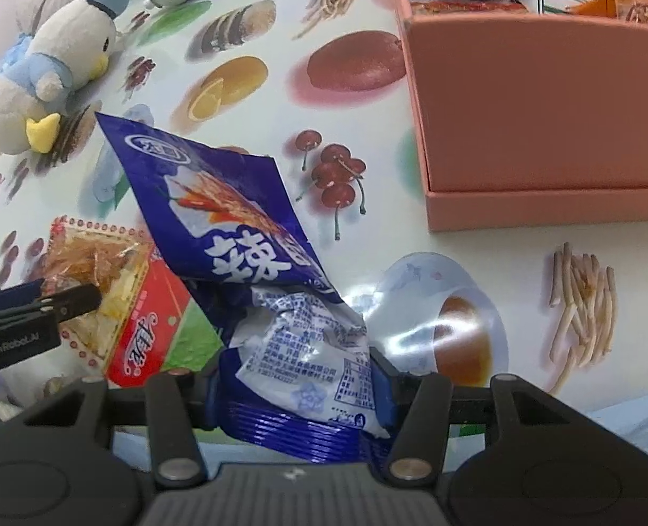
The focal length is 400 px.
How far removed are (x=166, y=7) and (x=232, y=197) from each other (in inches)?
19.62

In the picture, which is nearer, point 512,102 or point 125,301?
point 512,102

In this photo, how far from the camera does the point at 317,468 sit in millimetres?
57

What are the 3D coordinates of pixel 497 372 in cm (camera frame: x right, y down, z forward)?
(8.0, 5.0, 16.2)

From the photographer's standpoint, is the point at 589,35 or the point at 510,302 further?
the point at 510,302

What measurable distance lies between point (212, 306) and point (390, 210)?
0.416ft

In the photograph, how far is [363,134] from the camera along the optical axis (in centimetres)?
24.7

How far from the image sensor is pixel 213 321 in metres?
0.120

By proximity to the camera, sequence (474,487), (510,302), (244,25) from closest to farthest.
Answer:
1. (474,487)
2. (510,302)
3. (244,25)

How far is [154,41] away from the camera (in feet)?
1.331

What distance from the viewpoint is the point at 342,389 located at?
115 mm

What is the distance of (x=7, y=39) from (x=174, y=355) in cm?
184.9

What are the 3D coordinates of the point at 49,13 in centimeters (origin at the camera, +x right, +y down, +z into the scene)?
(-59.0, -55.4, 57.3)

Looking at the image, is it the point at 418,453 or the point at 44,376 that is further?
the point at 44,376

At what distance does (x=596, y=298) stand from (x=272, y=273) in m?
0.158

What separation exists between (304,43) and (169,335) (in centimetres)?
26.7

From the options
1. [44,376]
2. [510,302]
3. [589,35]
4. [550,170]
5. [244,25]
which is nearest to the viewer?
[589,35]

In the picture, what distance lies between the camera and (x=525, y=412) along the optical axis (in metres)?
0.078

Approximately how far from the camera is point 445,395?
3.32 inches

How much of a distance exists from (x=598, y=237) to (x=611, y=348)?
6.0cm

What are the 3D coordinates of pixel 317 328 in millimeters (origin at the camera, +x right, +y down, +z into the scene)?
(-2, 20, 119)

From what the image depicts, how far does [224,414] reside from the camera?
0.107 meters

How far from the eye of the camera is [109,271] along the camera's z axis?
0.796 ft
